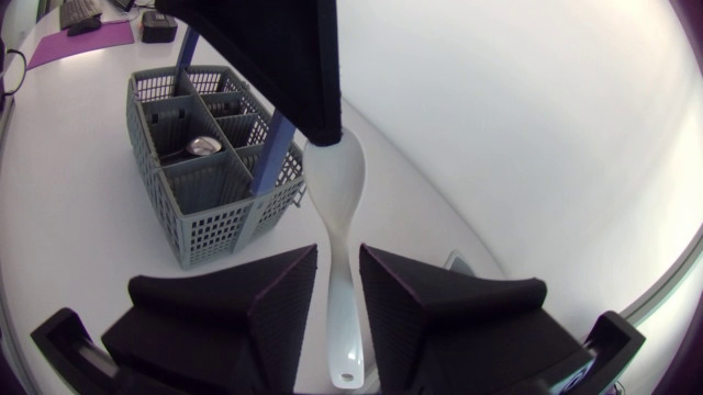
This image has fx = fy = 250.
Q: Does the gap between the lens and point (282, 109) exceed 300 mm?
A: No.
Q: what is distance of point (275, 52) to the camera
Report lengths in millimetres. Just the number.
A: 105
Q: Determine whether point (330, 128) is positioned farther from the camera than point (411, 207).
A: No.
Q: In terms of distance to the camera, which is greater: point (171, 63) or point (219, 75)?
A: point (171, 63)
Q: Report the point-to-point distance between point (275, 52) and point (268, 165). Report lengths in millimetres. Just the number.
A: 88
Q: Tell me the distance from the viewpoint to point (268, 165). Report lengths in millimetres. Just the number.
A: 175
